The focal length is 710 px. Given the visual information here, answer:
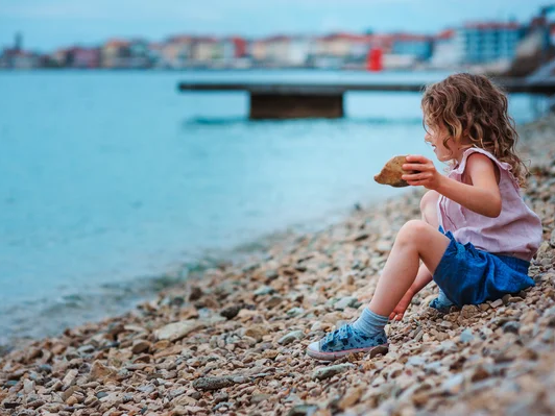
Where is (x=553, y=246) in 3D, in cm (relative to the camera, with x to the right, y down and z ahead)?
(140, 20, 361)

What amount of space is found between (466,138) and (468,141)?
19 mm

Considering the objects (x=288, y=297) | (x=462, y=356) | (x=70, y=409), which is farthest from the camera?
(x=288, y=297)

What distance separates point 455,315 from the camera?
2.89m

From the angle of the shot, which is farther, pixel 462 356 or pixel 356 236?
pixel 356 236

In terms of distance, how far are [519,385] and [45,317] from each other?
4.90m

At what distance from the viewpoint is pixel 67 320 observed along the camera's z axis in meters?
5.68

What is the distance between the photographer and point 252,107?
26.0 m

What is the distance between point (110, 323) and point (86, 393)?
1860 mm

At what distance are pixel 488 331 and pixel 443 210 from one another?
783 mm

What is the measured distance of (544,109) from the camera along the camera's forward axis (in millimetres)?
20339

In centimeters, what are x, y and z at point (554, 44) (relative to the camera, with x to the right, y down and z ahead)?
(1262, -746, 3234)

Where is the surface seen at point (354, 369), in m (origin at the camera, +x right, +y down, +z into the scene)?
(0.29, 0.60, 2.66)

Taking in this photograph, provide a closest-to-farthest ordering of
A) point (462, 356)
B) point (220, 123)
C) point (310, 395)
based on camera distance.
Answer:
point (462, 356) → point (310, 395) → point (220, 123)

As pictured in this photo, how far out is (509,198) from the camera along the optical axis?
2898mm

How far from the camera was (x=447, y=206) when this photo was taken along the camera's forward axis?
9.88ft

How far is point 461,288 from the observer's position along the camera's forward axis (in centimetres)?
281

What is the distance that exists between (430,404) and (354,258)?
364 cm

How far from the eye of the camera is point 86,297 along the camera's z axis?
634cm

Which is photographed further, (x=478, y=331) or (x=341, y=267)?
(x=341, y=267)

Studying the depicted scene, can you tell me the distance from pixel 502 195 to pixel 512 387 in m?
1.43

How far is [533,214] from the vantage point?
9.61 ft

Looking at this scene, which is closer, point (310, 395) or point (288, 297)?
point (310, 395)
